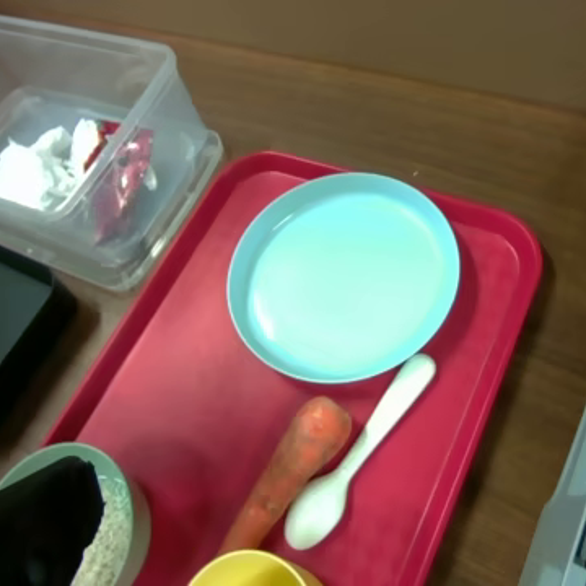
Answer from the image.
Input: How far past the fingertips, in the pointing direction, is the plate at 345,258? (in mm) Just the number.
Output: 335
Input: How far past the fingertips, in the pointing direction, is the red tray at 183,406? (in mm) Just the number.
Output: 264
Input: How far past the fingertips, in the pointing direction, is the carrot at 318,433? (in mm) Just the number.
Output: 201
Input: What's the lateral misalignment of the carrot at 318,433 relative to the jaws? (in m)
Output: left: 0.017
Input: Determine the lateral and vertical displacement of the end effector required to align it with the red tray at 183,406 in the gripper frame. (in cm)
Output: left: 12.6, down: 18.0
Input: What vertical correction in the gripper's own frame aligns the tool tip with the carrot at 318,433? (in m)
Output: down: 0.154
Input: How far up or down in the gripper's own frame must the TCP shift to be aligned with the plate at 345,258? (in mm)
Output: down: 84
